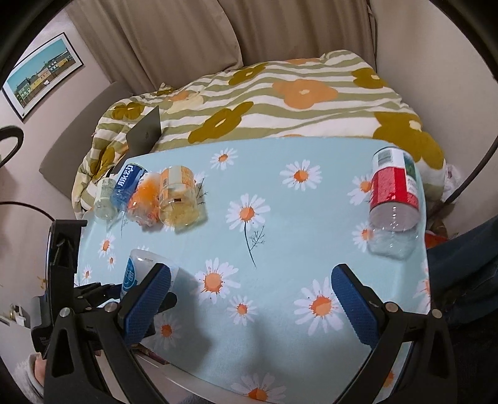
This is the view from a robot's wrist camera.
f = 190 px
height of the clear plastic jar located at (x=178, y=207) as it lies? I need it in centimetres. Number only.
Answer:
5.9
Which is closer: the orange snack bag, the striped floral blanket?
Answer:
orange snack bag
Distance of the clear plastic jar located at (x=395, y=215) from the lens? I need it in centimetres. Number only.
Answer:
15.6
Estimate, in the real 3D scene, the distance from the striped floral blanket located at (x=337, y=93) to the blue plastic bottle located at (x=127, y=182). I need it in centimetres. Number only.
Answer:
83.5
